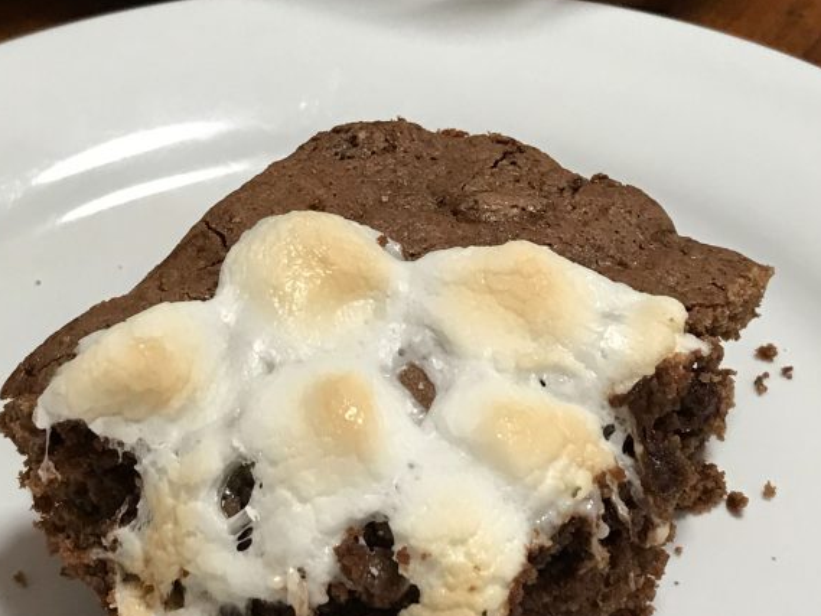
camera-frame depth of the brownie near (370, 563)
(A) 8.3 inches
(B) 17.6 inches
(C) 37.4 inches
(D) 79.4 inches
(A) 8.3 inches
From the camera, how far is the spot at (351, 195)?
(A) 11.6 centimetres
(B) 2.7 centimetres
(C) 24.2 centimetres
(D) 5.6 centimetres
(C) 24.2 centimetres
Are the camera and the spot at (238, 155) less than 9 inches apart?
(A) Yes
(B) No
(B) No
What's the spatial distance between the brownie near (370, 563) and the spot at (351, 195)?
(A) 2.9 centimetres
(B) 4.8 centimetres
(B) 4.8 centimetres
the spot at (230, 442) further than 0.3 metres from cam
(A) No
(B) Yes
(A) No
